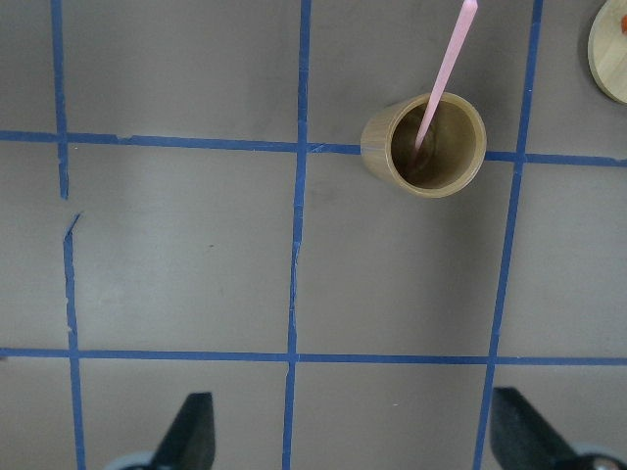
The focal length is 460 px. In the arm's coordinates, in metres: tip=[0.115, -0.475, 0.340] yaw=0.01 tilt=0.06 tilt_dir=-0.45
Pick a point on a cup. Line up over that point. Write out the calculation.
Cup: pixel (452, 154)
Where the gripper would land: (309, 244)
Error right in the image ≈ 0.131 m
Error up in the image ≈ 0.093 m
Image right, in the arm's axes = (cos(yaw), sin(yaw)) = (cos(0.01), sin(0.01)) = (1.000, 0.010)
Image up, in the arm's axes = (-sin(yaw), cos(yaw)) = (-0.010, 1.000)
Move = error right * image right + error up * image up = 0.131 * (1.000, 0.010) + 0.093 * (-0.010, 1.000) = (0.130, 0.094) m
Target = tip + move = (0.115, -0.475) + (0.130, 0.094) = (0.245, -0.381) m
Length of the move = sqrt(0.130^2 + 0.094^2) = 0.160 m
Lined up to begin with (within 0.02 m)? 0.160 >= 0.02, so no
